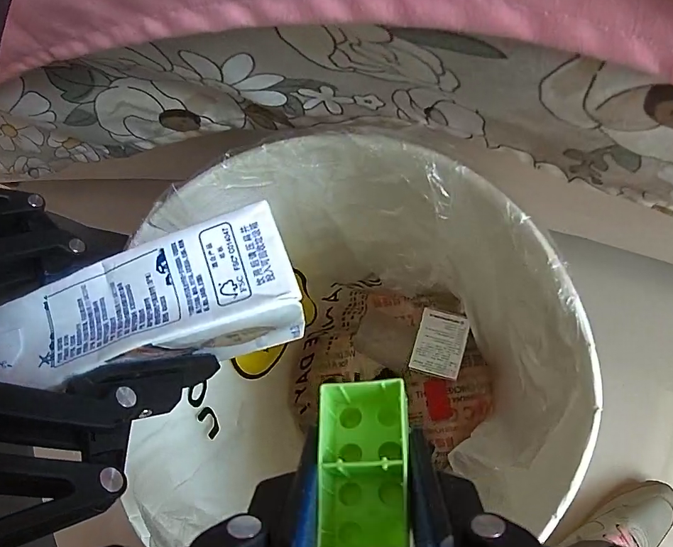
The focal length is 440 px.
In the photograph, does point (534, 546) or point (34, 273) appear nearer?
point (534, 546)

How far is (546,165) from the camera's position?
18.5 centimetres

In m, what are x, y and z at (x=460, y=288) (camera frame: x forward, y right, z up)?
(0.322, 0.093, -0.010)

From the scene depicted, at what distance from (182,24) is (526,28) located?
8.6 centimetres

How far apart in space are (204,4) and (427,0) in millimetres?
54

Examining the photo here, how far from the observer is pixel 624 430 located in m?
0.363

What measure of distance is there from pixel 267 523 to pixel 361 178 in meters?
0.178

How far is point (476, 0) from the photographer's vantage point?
75 mm

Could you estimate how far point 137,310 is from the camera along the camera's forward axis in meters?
0.128

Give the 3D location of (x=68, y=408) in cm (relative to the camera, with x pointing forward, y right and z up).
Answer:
(9.9, -7.5, -3.4)

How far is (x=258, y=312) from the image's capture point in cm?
13.0

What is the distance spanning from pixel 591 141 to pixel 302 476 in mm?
139

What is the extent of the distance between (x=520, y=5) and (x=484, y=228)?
4.98 inches

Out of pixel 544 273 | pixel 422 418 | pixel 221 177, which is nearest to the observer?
pixel 544 273

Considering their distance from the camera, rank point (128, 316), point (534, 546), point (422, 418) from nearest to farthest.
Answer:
point (534, 546), point (128, 316), point (422, 418)

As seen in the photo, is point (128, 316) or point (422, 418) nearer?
point (128, 316)

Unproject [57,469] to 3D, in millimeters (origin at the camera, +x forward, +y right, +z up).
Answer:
(85, -71, -45)

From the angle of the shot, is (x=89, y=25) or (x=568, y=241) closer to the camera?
(x=89, y=25)

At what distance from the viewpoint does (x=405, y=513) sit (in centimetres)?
8.8

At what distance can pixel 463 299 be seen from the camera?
0.343 m

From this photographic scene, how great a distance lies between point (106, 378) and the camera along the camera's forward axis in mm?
120

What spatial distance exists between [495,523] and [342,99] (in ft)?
0.605

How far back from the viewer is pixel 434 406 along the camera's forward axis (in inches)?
16.13
